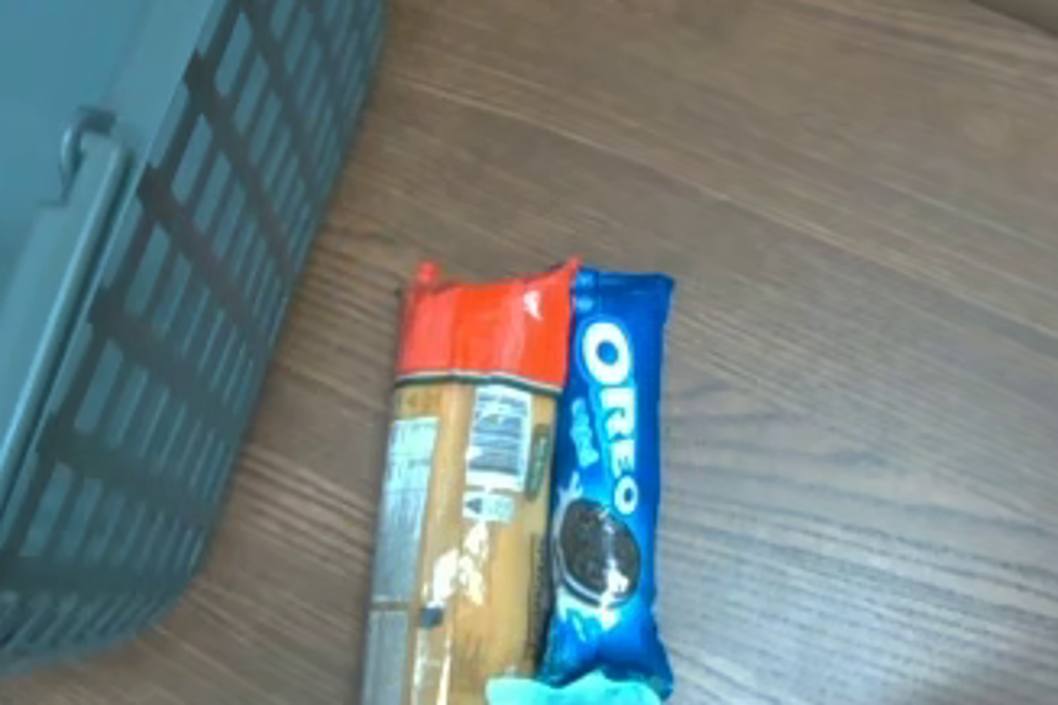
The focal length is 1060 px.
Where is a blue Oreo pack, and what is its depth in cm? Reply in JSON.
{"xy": [603, 470], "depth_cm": 46.1}
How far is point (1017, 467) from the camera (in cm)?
49.9
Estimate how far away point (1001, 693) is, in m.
0.472
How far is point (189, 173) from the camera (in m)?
0.300
